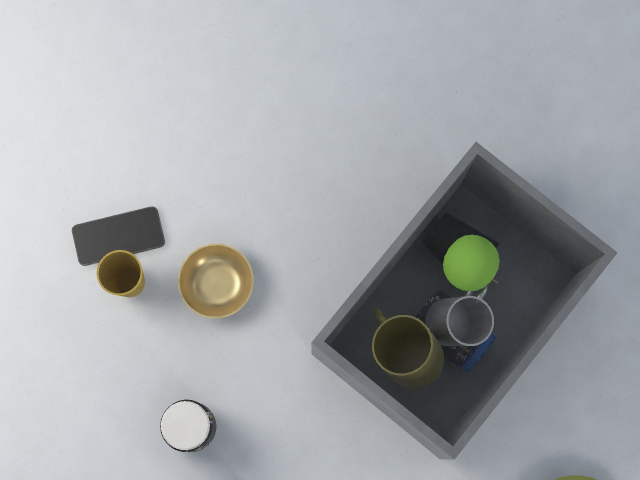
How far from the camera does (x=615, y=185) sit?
2125 millimetres

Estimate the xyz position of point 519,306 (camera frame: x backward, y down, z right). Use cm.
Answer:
(-209.0, 10.6, 31.9)

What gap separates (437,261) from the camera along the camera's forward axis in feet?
6.89

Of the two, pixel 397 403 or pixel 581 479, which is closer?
pixel 397 403

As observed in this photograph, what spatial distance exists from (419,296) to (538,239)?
209 mm

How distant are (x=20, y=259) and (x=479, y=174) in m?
0.74

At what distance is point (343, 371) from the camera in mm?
1898

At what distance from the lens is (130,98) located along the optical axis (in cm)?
214.6

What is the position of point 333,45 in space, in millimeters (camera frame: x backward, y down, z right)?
(-2161, -322, 22)

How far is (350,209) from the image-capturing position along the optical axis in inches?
83.35

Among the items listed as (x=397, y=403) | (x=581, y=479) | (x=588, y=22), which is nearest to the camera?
(x=397, y=403)

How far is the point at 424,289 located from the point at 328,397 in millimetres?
231

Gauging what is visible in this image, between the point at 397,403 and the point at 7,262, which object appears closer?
the point at 397,403

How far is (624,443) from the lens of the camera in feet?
6.75

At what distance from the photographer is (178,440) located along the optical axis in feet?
6.39

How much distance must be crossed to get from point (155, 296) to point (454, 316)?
47.9 cm

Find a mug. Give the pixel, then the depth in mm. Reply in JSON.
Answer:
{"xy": [407, 350], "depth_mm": 1972}

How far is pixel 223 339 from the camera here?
2082 millimetres
